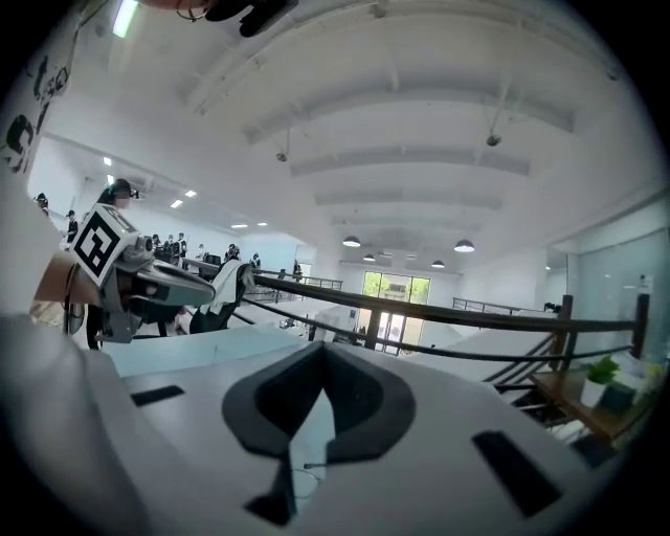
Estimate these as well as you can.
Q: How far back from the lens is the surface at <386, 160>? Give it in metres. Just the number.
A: 2.96
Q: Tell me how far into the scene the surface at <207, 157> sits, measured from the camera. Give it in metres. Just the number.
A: 2.27
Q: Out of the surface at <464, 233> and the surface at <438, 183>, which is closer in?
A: surface at <438, 183>
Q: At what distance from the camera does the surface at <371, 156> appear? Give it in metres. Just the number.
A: 3.08
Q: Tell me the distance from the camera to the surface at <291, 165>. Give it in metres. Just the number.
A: 3.81
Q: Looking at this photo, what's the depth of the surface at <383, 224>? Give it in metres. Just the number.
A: 5.31
